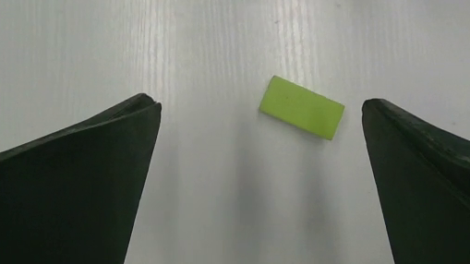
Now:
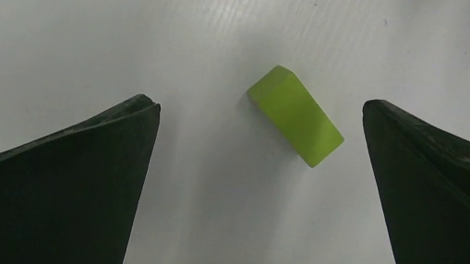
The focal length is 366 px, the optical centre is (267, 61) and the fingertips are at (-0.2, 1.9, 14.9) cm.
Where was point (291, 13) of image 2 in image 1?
[262, 36]
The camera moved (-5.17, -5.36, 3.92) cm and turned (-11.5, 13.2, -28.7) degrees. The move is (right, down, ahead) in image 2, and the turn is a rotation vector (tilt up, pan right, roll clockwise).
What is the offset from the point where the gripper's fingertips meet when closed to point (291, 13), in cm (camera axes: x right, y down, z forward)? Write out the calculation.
In image 1: (262, 36)
Lens distortion: small
Without the rotation = (262, 36) rotated by (11.5, -13.2, 28.7) degrees = (210, -60)
Parallax in x = 210 - 291 = -81 px
Pixels from centre = 210 - 267 = -57 px
Depth = (focal length · move right - pixels from centre · move ahead) / parallax = (366 · (-5.17) - (-57) · 3.92) / (-81) = (-1892.22 - (-223.44)) / (-81) = -1668.78 / (-81) = 20.6 cm
Right of the camera = (x - centre x) · depth / focal length = (291 - 267) · 20.6 / 366 = 1.4 cm
Down from the camera = (y - centre y) · depth / focal length = (13 - 61) · 20.6 / 366 = -2.7 cm
Offset = (right, down, depth) - fingertips = (1.4, -2.7, 20.6) - (-0.2, 1.9, 14.9) = (1.6, -4.6, 5.7) cm
Between the fingers? no
